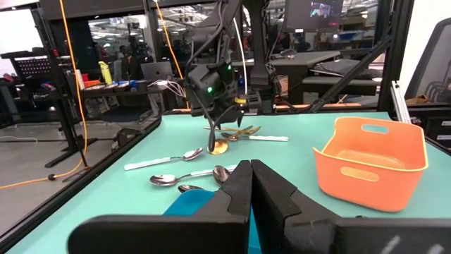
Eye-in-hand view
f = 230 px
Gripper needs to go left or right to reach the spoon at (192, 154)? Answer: From what I can see, left.
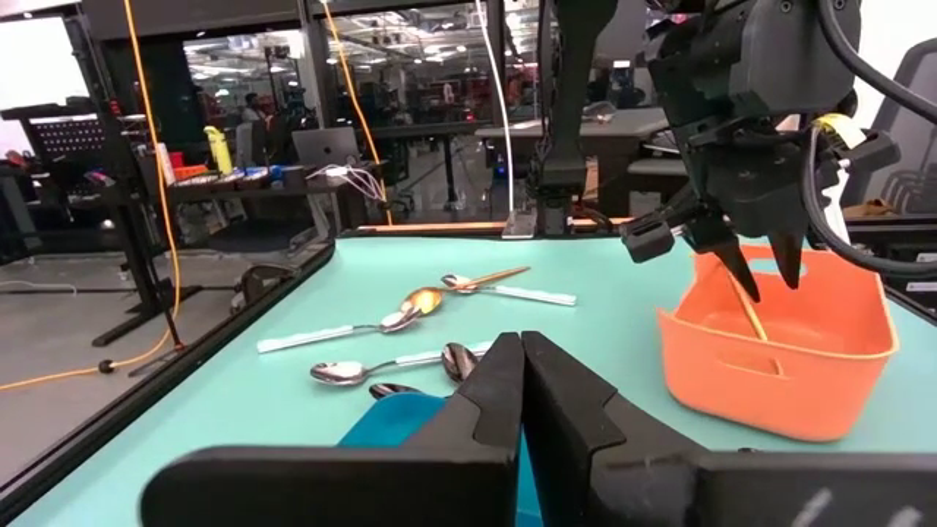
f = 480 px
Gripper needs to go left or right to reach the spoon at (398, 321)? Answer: From what I can see, left.
